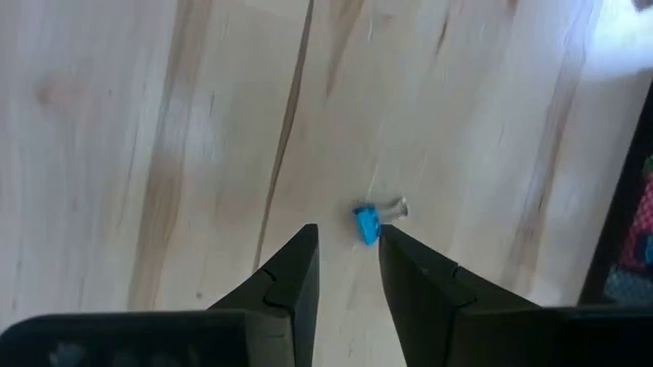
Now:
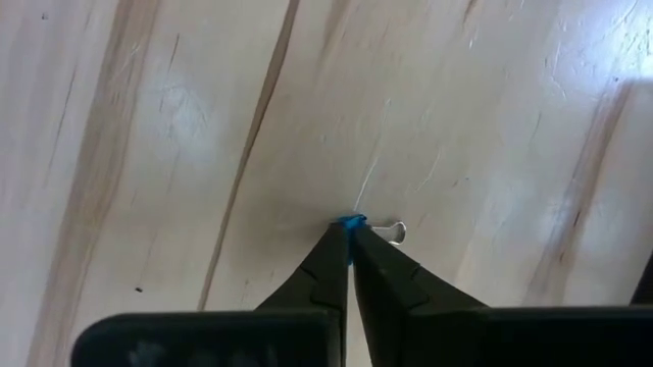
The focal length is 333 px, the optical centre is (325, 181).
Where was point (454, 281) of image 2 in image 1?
[447, 253]
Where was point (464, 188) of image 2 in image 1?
[452, 177]
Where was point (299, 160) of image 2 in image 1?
[322, 162]
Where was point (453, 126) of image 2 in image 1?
[441, 129]
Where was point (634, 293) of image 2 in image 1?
[593, 255]
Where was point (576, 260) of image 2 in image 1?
[544, 231]
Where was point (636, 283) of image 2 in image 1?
[593, 247]
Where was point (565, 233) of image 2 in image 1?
[534, 210]
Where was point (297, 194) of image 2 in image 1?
[322, 189]
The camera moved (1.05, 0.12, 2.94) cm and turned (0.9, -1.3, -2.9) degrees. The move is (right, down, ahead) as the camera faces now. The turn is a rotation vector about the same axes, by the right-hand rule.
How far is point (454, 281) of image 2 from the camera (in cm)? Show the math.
Same point in image 1: (447, 253)
Lens distortion: small
Without the rotation = (447, 253) rotated by (-0.9, 1.3, 2.9) degrees = (452, 265)
Disparity in y = 265 − 281 = -16 px
Pixels from centre = 265 − 181 = 84 px
Depth = (focal length × move down − pixels from centre × move ahead) / disparity = (333 × 0.12 − 84 × 2.94) / (-16) = (39.96 − 246.96) / (-16) = -207 / (-16) = 12.9 cm
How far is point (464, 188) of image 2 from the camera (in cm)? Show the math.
Same point in image 1: (452, 177)
Lens distortion: small
Without the rotation = (452, 177) rotated by (-0.9, 1.3, 2.9) degrees = (461, 189)
Disparity in x = 461 − 464 = -3 px, too small to triangulate
Depth ≈ 11.8 cm
